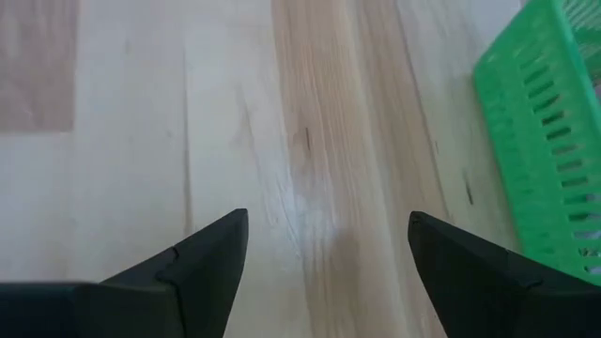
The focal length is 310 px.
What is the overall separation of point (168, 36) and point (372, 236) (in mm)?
133

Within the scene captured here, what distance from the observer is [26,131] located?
118 millimetres

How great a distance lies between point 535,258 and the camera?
5.78 inches

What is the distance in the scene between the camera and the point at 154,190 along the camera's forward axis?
124 mm

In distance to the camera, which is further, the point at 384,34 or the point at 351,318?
the point at 384,34

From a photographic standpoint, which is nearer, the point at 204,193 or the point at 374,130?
the point at 204,193

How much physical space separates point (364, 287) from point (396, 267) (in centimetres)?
1.8

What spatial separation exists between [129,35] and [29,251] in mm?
97

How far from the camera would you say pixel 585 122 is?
0.116 metres

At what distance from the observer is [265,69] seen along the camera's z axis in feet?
0.491

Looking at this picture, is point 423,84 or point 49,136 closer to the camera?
point 49,136

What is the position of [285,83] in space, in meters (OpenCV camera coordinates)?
(-0.007, -0.043, 0.150)

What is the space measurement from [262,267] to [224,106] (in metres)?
0.073

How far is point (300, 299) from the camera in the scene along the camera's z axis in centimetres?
12.7

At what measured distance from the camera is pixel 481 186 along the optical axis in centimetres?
16.3

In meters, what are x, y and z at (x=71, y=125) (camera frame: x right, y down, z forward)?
(-0.093, -0.018, 0.123)

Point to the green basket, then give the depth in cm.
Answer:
(549,150), 13.2 cm

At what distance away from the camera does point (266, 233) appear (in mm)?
131
